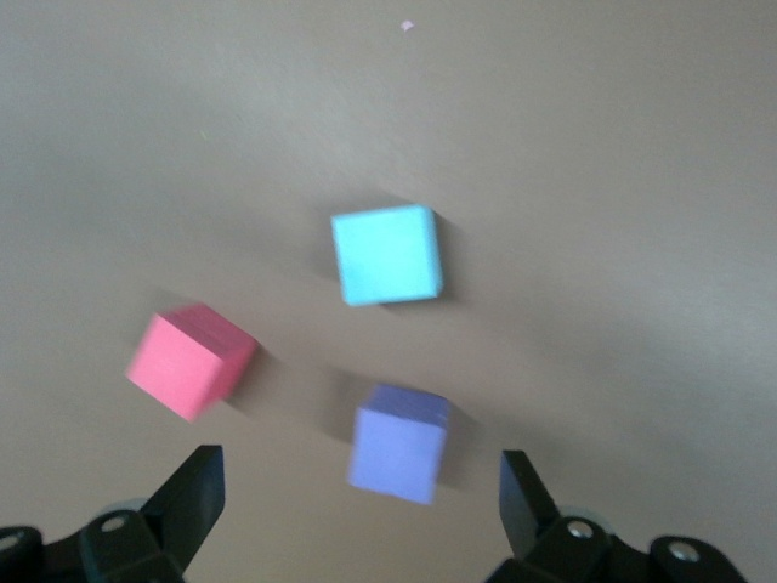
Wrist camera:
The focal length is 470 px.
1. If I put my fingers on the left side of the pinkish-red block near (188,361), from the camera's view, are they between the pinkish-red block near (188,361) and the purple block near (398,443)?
No
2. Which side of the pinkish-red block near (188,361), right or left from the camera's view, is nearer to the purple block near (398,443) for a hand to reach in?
Right
